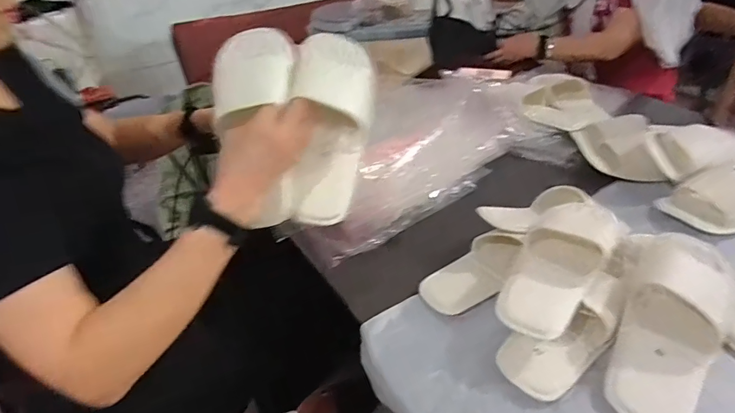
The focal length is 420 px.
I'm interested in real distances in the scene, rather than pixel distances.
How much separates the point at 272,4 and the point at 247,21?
46.4cm

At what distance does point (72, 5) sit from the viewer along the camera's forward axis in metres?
1.939

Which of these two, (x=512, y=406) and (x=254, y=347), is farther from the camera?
(x=254, y=347)

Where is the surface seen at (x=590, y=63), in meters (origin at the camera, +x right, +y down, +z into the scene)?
(0.665, -0.429, 1.264)

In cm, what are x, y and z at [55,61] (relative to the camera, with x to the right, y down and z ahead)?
(-142.4, -66.2, 193.1)

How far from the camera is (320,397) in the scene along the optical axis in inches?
44.40

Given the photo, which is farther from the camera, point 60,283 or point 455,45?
point 455,45

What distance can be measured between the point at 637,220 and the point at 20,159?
3.248ft

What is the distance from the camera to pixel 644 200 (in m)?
0.784

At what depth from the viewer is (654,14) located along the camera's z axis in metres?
1.139

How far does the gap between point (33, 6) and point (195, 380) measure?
1.951 meters

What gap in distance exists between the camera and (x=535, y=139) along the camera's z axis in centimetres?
99.0

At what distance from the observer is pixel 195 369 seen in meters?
0.827

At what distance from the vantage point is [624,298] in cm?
56.7

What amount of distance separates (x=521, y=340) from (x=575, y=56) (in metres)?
1.096

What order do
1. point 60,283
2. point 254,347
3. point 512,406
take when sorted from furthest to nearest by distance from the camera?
point 254,347 > point 512,406 > point 60,283

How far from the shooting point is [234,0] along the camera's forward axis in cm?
239.5

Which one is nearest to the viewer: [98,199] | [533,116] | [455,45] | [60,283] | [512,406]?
[60,283]

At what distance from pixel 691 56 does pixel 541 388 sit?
1992mm

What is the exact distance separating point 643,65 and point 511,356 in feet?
4.348

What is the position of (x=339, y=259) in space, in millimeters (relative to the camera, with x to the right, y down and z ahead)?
(-50, 92, 739)

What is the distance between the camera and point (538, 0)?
4.503ft
